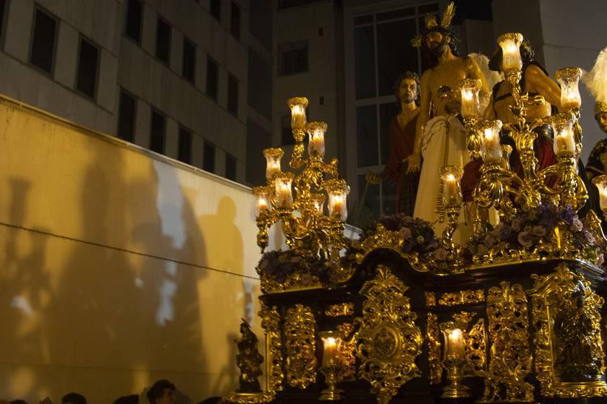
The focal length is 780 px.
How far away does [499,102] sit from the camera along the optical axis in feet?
29.2

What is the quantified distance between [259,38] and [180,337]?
17337 mm

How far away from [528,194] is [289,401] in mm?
2800

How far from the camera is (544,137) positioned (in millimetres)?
8779

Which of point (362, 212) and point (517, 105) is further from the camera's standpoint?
point (362, 212)

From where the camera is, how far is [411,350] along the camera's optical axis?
22.0ft

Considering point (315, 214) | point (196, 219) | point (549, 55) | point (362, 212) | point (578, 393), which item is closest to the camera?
point (578, 393)

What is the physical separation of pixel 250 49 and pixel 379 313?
18647mm

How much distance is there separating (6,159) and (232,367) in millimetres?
4049

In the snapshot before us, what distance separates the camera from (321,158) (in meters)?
7.61

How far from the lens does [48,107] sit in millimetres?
14255

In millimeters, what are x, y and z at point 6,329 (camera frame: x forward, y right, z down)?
(7557, -2877, 1236)

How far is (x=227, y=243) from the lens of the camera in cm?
1016

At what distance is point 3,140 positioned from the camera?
7.85 meters

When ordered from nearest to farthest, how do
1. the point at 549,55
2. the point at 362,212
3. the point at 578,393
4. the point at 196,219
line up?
1. the point at 578,393
2. the point at 196,219
3. the point at 362,212
4. the point at 549,55

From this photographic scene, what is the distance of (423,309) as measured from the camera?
22.4 feet

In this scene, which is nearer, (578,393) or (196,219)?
(578,393)

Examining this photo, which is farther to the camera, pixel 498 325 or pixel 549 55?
pixel 549 55

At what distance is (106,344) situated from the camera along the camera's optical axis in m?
8.45

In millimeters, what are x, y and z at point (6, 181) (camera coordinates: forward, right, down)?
(7821, -3018, -206)

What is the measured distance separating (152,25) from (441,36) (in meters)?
11.1

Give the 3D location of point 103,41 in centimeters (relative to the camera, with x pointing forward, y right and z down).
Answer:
(1611, -420, -337)

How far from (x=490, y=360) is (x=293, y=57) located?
20.9m
